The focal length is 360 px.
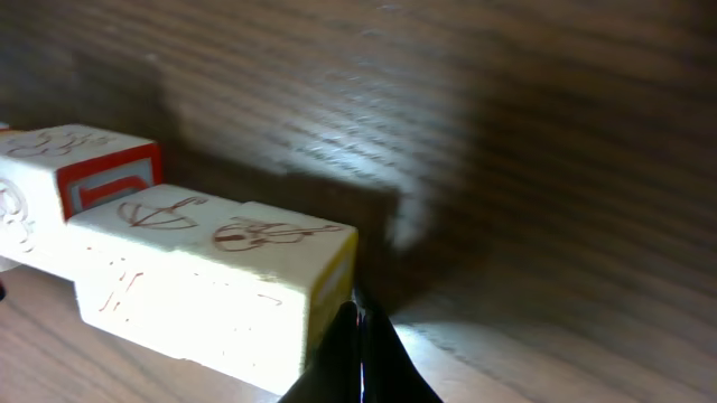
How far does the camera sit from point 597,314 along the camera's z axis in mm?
81

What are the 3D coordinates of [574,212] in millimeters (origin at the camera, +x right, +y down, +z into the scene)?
(46, 3, 75)

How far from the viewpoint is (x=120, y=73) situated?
0.325 feet

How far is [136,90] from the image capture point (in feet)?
0.325

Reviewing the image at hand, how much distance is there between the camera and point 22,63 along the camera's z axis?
0.355 ft

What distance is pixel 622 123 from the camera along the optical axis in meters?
0.068

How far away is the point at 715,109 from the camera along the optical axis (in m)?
0.063

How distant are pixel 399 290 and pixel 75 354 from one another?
5.95 inches

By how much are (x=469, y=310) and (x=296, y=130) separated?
0.203ft

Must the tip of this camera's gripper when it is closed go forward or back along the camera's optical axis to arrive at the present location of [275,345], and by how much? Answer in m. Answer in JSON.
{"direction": "back", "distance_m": 0.023}

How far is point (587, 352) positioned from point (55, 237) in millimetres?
126

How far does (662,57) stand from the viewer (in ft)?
0.207

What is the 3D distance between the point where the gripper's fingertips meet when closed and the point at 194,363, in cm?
7.3

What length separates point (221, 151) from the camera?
97mm

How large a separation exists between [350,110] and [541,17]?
4.1cm

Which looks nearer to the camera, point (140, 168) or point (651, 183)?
point (651, 183)

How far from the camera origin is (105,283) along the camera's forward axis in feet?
0.268

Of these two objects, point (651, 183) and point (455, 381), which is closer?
point (651, 183)

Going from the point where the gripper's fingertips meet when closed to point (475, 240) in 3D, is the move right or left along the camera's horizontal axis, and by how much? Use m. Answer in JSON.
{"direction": "right", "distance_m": 0.028}

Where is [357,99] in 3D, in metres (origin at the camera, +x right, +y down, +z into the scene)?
(0.001, -0.023, 0.082)

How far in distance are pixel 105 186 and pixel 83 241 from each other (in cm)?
1.5

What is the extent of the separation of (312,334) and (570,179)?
0.200 feet

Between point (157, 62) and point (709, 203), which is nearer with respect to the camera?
point (709, 203)

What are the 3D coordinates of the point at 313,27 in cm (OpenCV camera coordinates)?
(-0.9, -3.8, 7.9)

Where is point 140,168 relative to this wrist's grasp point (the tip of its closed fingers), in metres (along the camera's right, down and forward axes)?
(-0.058, -0.043, 0.003)
